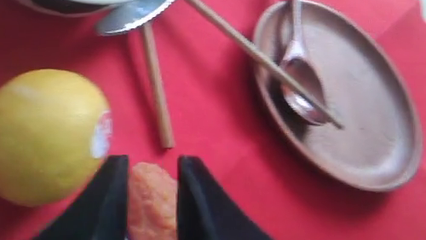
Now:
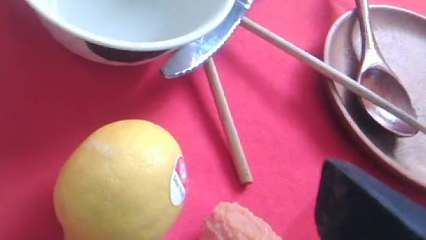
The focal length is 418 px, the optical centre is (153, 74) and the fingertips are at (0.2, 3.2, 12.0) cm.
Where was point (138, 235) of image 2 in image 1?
[54, 182]
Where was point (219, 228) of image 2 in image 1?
[135, 186]
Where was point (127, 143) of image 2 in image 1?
[51, 92]
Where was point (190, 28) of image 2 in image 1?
out of view
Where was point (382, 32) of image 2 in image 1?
[308, 26]
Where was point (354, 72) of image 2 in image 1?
[278, 58]
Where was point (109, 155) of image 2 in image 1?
[30, 100]
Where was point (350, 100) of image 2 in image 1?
[271, 84]
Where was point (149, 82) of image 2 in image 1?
[81, 36]
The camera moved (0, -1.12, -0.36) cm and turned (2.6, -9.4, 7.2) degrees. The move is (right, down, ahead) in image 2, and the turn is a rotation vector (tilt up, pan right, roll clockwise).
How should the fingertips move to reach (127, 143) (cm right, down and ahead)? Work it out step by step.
Same point in image 1: (51, 92)
Lens distortion: small
Without the rotation = (51, 92) rotated by (-2.6, 9.4, -7.2) degrees = (125, 118)
Shift in y = 118 - 143 = -25 px
Pixels from centre = 118 - 74 = 44 px
Depth = (focal length × move down - pixels from centre × move ahead) / shift = (418 × (-1.12) - 44 × (-0.36)) / (-25) = (-468.16 - (-15.84)) / (-25) = -452.32 / (-25) = 18.1 cm
Right of the camera = (x - centre x) × depth / focal length = (127 - 153) × 18.1 / 418 = -1.1 cm
Down from the camera = (y - centre y) × depth / focal length = (143 - 74) × 18.1 / 418 = 3.0 cm
Offset = (right, down, depth) - fingertips = (-1.1, 3.0, 18.1) - (0.2, 3.2, 12.0) = (-1.3, -0.2, 6.1) cm
Would closing now pinch that exact spot? no
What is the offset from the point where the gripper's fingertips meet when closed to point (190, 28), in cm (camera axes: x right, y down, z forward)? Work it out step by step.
Same point in image 1: out of view, so can't triangulate
Depth ≈ 22.6 cm
Right of the camera = (x - centre x) × depth / focal length = (190 - 153) × 22.6 / 418 = 2.0 cm
Down from the camera = (y - centre y) × depth / focal length = (28 - 74) × 22.6 / 418 = -2.5 cm
Offset = (right, down, depth) - fingertips = (2.0, -2.5, 22.6) - (0.2, 3.2, 12.0) = (1.8, -5.7, 10.6) cm
Would closing now pinch that exact spot? no
